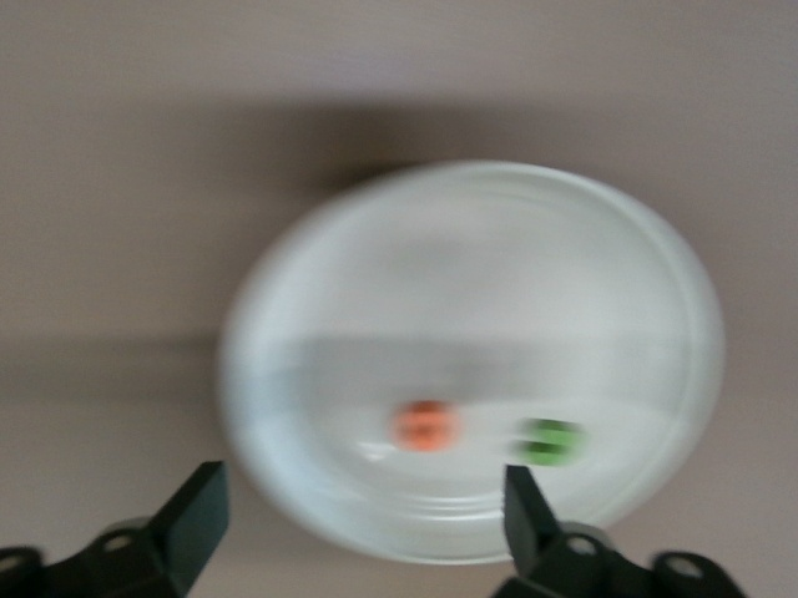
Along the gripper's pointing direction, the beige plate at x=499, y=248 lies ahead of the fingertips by 1.6 inches.
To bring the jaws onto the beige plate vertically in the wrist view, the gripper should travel 3.0 inches up.
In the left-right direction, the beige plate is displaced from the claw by 2.0 inches to the right.
